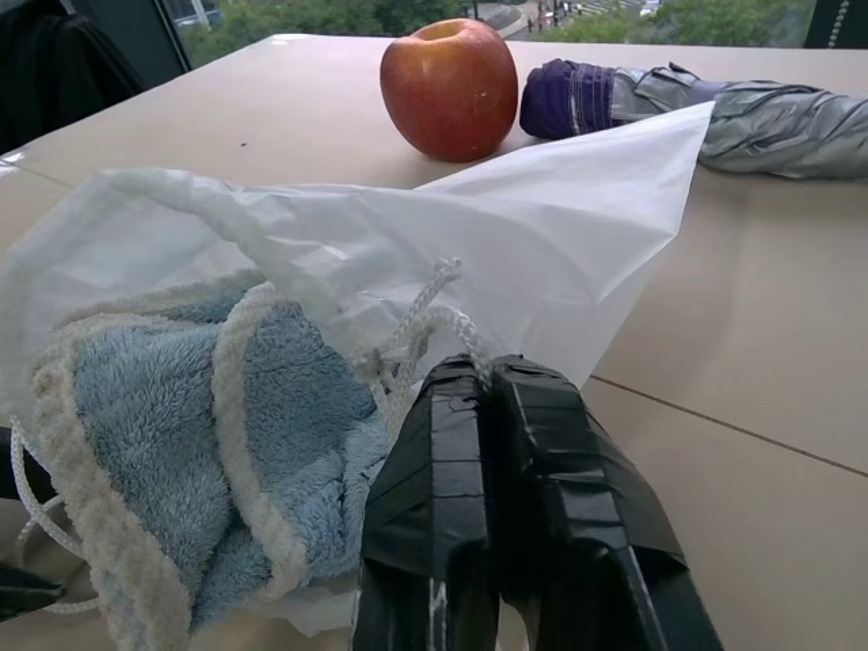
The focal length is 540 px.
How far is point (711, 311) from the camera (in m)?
0.218
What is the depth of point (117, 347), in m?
0.121
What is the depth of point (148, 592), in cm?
10.5
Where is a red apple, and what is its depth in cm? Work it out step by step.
Position in the image: (448, 75)
Endpoints: (390, 113), (516, 71)
Apparent size = √((516 - 390)² + (113 - 71)²) = 133 px
Real size ≈ 8.0 cm
Distance from the camera = focal length · real size / apparent size = 540 · 8.0 / 133 = 32.5 cm
